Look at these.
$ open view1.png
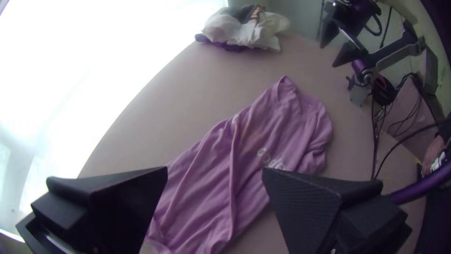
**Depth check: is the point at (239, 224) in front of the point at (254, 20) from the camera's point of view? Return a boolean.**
true

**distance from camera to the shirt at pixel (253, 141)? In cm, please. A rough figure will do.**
33 cm

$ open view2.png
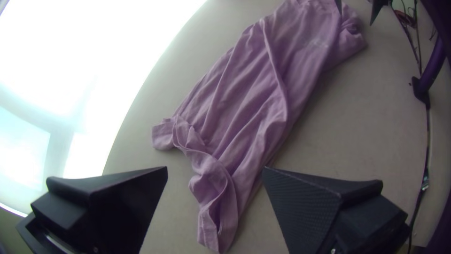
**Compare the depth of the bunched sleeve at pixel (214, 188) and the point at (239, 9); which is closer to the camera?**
the bunched sleeve at pixel (214, 188)

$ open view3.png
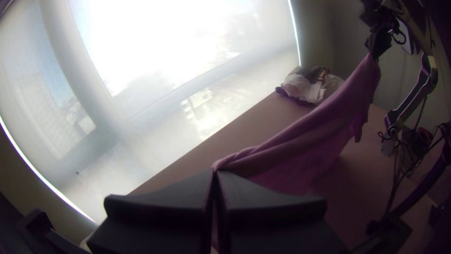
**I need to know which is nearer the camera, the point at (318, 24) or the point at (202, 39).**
the point at (202, 39)

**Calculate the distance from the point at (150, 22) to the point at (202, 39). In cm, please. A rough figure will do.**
26 cm

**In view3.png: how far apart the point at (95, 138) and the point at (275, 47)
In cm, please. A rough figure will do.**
115 cm

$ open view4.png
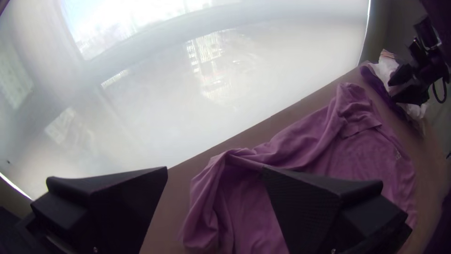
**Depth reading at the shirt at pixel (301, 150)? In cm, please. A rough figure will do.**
25 cm

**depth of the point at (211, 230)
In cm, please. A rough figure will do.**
19 cm

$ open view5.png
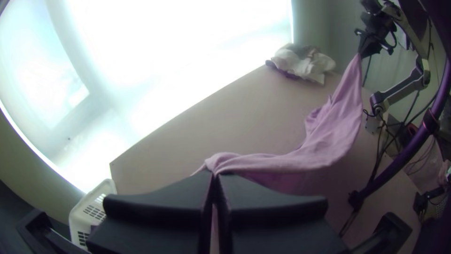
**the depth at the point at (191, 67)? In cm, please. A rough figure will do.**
79 cm

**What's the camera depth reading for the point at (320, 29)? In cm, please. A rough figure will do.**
115 cm

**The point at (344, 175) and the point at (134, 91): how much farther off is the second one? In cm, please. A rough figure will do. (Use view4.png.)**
9 cm

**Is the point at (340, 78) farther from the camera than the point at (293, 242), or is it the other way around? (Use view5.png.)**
the point at (340, 78)

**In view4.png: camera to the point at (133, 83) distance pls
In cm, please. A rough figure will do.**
29 cm

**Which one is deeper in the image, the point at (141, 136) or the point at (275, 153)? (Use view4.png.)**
the point at (141, 136)

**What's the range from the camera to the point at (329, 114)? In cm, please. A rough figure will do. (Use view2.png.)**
19 cm

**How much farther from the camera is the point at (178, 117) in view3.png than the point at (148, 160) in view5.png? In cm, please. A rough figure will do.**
20 cm

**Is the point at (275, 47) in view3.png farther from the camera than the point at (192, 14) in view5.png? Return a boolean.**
true

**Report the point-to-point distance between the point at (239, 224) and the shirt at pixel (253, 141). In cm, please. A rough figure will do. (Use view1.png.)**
17 cm

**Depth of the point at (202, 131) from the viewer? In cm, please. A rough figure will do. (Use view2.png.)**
28 cm

